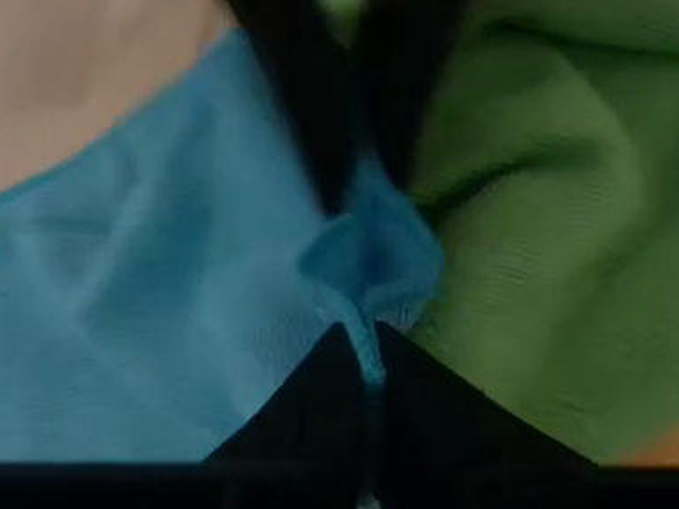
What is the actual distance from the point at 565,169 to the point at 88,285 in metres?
0.15

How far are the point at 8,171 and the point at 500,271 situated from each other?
19.7 cm

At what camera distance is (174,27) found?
0.24m

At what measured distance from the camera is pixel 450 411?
7.1cm

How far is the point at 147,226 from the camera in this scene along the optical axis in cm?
19.5

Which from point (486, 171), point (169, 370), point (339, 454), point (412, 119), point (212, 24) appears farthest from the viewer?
point (212, 24)

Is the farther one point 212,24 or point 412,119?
point 212,24

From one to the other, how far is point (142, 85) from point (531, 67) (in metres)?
0.15

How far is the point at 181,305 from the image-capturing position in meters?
0.19

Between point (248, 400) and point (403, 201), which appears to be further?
point (248, 400)

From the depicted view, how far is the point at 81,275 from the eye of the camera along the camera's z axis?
19.9cm

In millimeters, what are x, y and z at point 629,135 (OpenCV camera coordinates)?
(83, -34, 169)

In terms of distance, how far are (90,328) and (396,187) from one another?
0.380 ft

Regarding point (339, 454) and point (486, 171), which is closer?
point (339, 454)

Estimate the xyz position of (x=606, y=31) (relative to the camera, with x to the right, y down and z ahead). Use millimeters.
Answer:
(74, -62, 162)

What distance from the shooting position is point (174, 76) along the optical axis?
0.761ft

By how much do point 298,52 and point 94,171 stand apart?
0.431ft

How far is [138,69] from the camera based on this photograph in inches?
9.30

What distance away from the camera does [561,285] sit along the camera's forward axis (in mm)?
140

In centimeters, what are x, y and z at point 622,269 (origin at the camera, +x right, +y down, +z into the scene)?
(7.0, 0.4, 14.6)

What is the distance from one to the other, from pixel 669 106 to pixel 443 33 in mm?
91

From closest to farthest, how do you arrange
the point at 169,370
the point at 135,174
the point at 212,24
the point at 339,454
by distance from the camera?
the point at 339,454, the point at 169,370, the point at 135,174, the point at 212,24

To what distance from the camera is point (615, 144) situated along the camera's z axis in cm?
14.7
